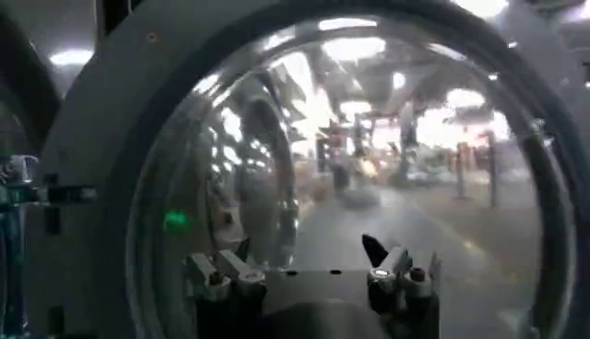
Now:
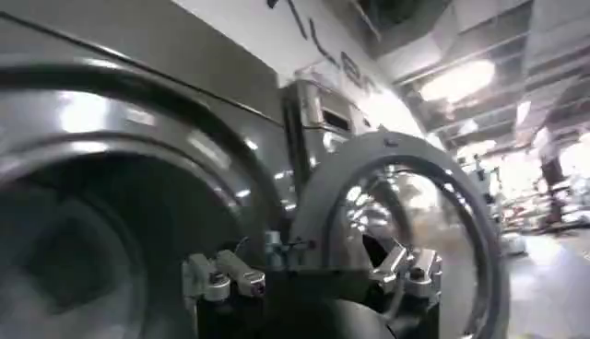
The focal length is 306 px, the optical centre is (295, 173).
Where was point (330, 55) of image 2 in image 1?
out of view
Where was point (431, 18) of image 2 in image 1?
out of view
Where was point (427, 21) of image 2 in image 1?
out of view
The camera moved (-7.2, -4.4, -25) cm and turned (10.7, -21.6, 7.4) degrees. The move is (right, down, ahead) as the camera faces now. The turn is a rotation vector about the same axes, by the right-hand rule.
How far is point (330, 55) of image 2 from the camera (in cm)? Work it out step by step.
In image 1: out of view, so can't triangulate
Depth by eye ≈ 355.0 cm
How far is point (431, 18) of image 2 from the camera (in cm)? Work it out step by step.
In image 1: out of view, so can't triangulate
Depth by eye ≈ 544.5 cm
